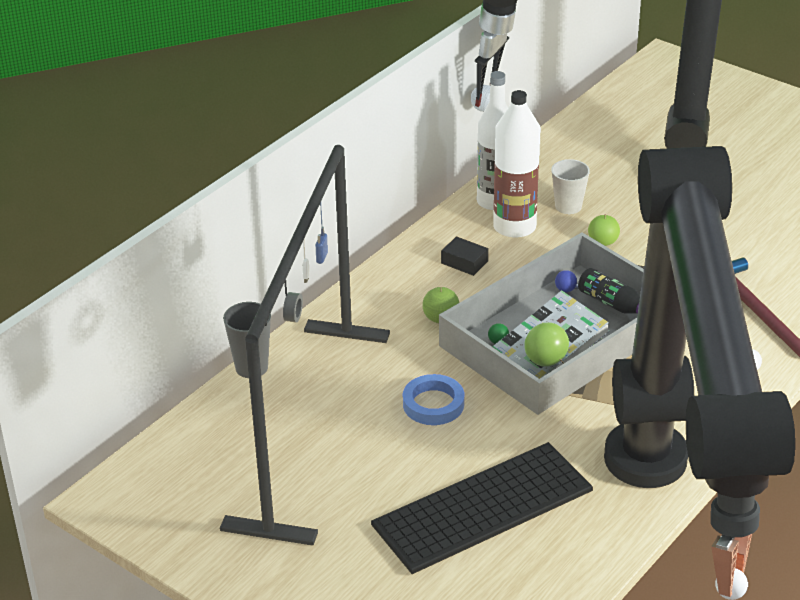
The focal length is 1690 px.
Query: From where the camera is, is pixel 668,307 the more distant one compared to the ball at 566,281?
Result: Nope.
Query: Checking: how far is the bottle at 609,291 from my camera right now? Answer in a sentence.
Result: As far as I can tell, the bottle at 609,291 is 3.2 m from the camera.
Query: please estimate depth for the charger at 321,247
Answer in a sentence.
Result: The camera sees the charger at 321,247 at a depth of 2.9 m.
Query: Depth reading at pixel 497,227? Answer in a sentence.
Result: Pixel 497,227 is at a depth of 3.4 m.
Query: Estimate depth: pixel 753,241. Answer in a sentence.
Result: The estimated depth of pixel 753,241 from the camera is 3.4 m.
